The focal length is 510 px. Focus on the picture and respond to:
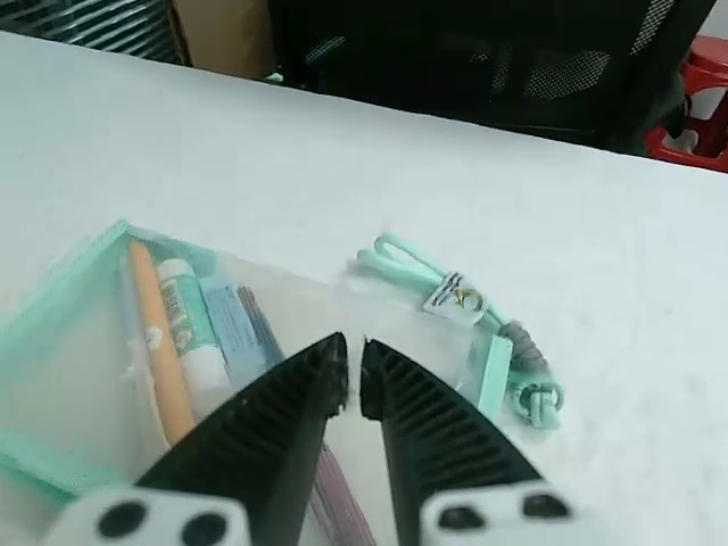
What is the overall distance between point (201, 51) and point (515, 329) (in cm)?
101.7

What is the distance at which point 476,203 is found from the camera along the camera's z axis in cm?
37.9

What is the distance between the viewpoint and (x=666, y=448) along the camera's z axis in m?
0.246

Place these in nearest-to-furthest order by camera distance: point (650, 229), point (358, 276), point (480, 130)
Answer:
1. point (358, 276)
2. point (650, 229)
3. point (480, 130)

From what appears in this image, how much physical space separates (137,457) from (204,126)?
28.4 centimetres

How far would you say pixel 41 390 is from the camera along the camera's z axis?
229 mm

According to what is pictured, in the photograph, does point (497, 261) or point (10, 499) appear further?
point (497, 261)

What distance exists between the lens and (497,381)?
23.6 centimetres

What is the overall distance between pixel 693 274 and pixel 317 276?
251 millimetres

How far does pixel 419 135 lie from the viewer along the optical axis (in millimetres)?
444

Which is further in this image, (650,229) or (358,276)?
(650,229)

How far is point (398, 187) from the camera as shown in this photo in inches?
15.07

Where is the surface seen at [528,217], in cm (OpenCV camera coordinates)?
(11.1, -4.1, 37.3)

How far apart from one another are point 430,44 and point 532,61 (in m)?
0.101

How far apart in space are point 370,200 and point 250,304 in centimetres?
13.3

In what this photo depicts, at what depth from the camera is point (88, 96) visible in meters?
0.427

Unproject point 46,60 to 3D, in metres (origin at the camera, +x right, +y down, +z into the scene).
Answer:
(-0.298, -0.193, 0.464)

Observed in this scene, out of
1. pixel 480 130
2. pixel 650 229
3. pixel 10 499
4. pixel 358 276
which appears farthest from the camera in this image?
pixel 480 130

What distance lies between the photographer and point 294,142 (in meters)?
0.413

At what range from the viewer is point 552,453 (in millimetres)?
238

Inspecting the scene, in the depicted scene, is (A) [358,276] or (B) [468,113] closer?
(A) [358,276]

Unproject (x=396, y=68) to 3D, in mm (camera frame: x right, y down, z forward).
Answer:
(23, -217, 546)

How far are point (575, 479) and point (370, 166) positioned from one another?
10.26 inches
